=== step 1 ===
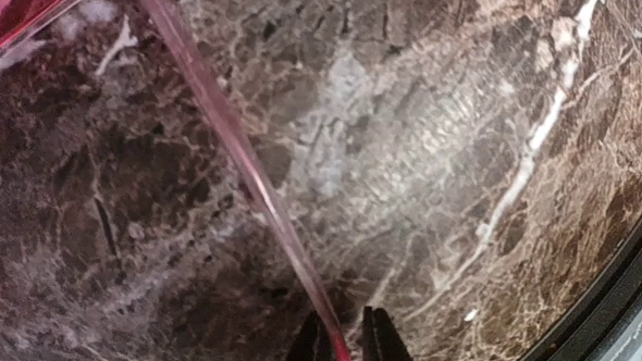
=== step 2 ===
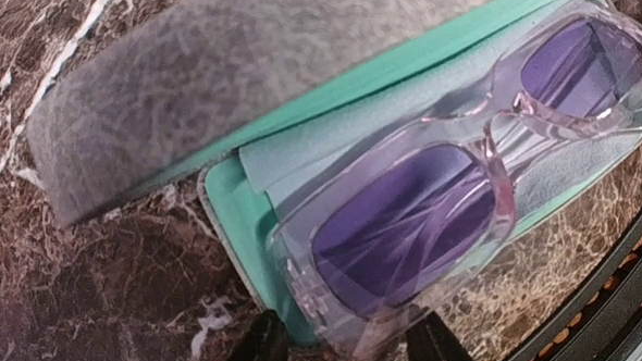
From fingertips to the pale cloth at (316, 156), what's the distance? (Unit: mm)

Roughly 47mm

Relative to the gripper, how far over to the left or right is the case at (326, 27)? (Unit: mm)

4mm to the left

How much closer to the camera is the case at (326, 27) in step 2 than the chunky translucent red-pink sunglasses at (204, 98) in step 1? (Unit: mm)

54mm

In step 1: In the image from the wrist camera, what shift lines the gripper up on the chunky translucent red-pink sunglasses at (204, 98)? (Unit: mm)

37mm to the left; 56mm up

